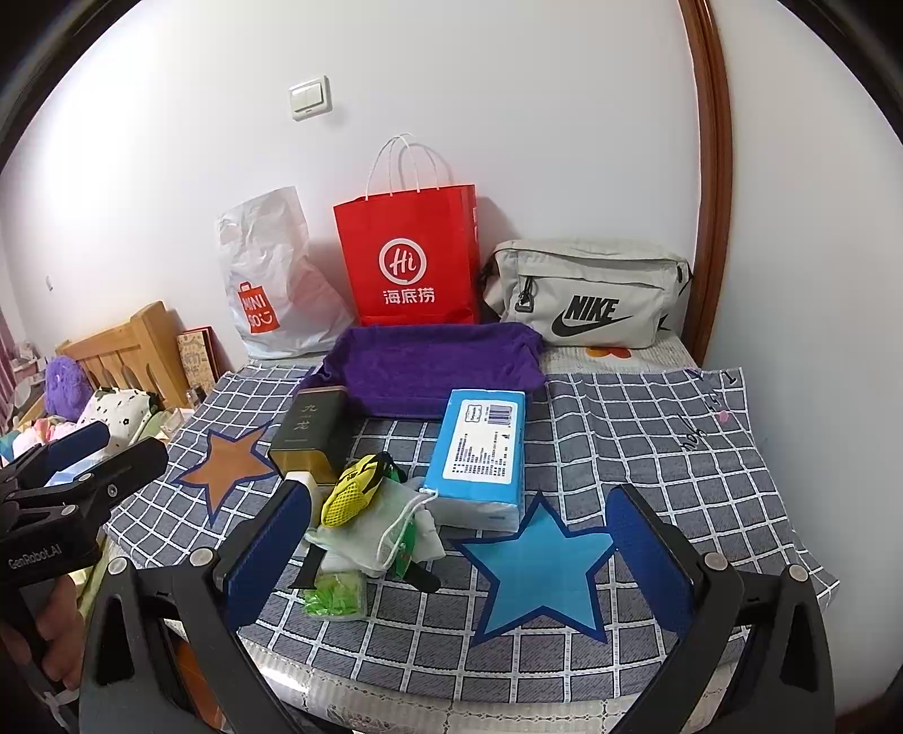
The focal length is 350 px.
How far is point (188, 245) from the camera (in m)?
0.677
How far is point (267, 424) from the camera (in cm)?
48.2
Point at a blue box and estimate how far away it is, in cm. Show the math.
Location: (474, 472)
Edges: (432, 458), (522, 462)
Size in the image = sqrt((522 - 432)^2 + (462 - 458)^2) = 90 px
Real size: about 8.9 cm
Depth = focal length * real size / size in the image = 350 * 8.9 / 90 = 34.6 cm
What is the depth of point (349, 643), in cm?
23.0
